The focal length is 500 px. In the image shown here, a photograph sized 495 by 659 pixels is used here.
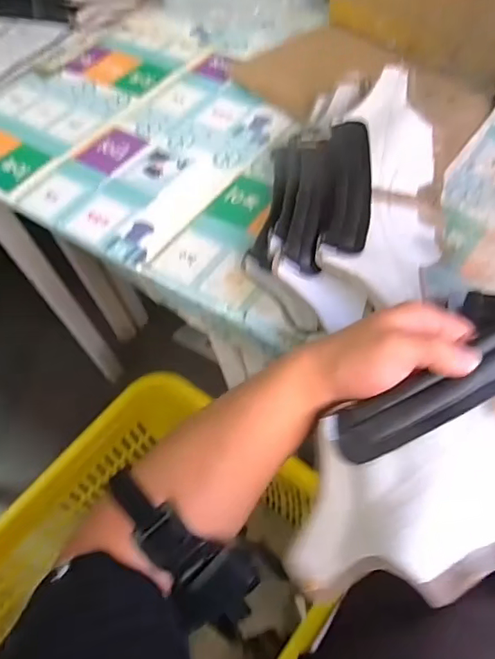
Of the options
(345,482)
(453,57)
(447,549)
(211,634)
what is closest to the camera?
(447,549)

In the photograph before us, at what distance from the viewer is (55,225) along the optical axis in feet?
2.156

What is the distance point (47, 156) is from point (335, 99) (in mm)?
418

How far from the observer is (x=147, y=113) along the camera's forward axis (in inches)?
31.12

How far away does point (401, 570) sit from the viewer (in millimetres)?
300

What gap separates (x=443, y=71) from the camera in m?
0.751

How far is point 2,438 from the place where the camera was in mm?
1333

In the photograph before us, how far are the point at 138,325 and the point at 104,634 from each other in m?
1.236

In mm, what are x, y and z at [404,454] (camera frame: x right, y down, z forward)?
(108, 85, 330)

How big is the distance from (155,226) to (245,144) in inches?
7.61

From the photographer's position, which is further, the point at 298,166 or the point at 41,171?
the point at 41,171

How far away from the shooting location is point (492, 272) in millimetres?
529

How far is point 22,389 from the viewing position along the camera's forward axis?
1.379m

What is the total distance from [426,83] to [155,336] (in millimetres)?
1046

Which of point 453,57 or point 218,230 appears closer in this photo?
point 218,230

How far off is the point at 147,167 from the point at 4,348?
112.3 cm

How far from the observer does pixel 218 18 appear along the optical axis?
2.988ft

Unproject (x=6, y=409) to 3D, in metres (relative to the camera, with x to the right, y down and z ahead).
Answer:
(-0.607, 0.204, 1.345)

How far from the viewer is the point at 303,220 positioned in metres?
0.541

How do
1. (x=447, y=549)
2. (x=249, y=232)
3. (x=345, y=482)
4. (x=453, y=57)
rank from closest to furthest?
(x=447, y=549), (x=345, y=482), (x=249, y=232), (x=453, y=57)

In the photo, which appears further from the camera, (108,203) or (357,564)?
(108,203)

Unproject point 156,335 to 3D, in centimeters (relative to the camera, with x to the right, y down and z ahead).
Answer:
(-26.5, 1.8, 153.4)

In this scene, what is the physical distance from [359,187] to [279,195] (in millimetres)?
94
